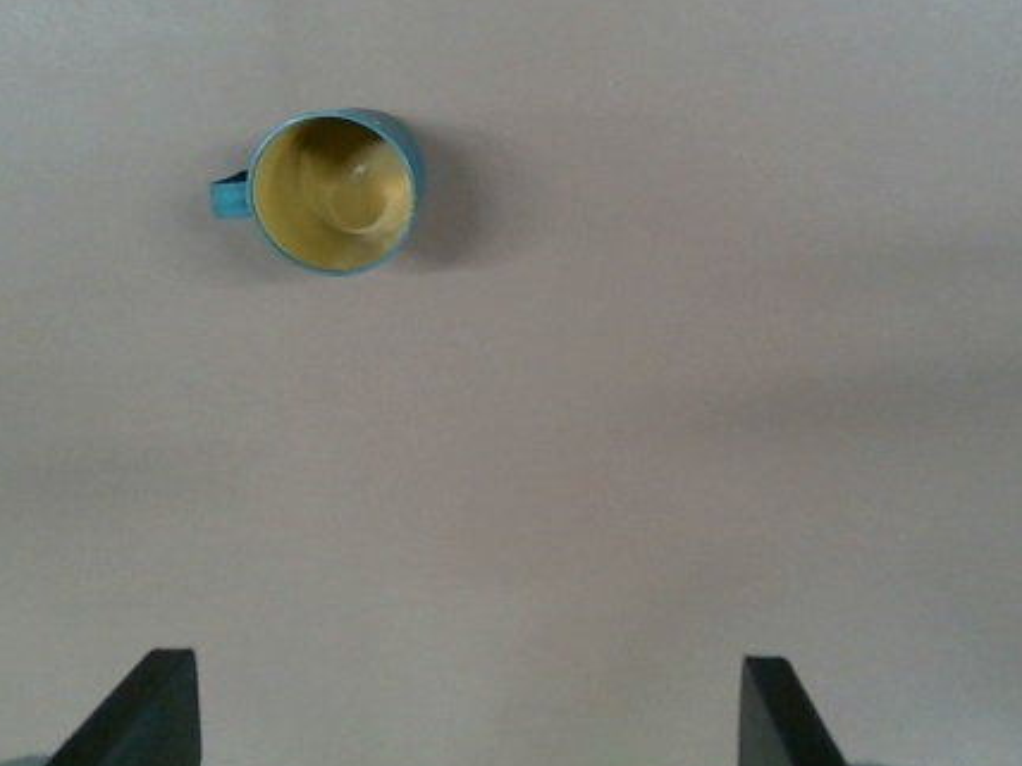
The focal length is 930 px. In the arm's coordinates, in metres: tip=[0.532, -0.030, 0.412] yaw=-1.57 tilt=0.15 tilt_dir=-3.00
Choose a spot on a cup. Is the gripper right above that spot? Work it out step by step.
Cup: pixel (335, 194)
Where the gripper would land: (499, 263)
Gap right in the image ≈ -0.095 m
Gap up in the image ≈ 0.043 m
Image right, in the arm's axes = (cos(yaw), sin(yaw)) = (cos(-1.57), sin(-1.57)) = (0.001, -1.000)
Image up, in the arm's axes = (-sin(yaw), cos(yaw)) = (1.000, 0.001)
Move = gap right × image right + gap up × image up = -0.095 × (0.001, -1.000) + 0.043 × (1.000, 0.001) = (0.043, 0.095) m
Goal = tip + move = (0.532, -0.030) + (0.043, 0.095) = (0.575, 0.065) m
Distance to move = √(0.043² + 0.095²) = 0.104 m
Lined up (within 0.02 m)? 0.104 ≥ 0.02, so no
